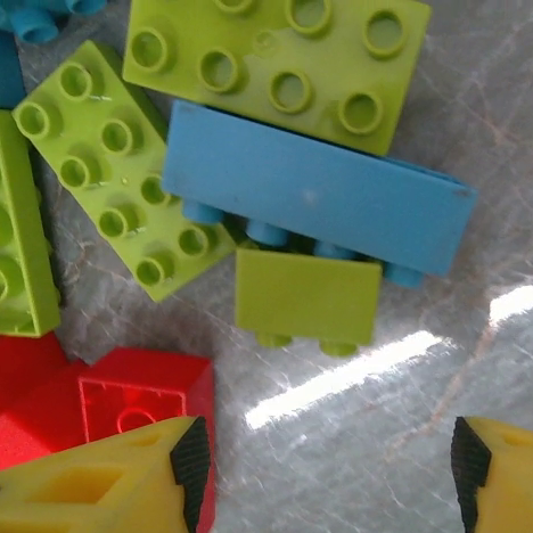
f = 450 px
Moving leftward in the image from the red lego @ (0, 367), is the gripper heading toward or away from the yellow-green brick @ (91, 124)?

away from

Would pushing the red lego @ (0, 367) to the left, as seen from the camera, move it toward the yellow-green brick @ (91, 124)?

no

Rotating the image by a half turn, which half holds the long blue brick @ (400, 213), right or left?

left

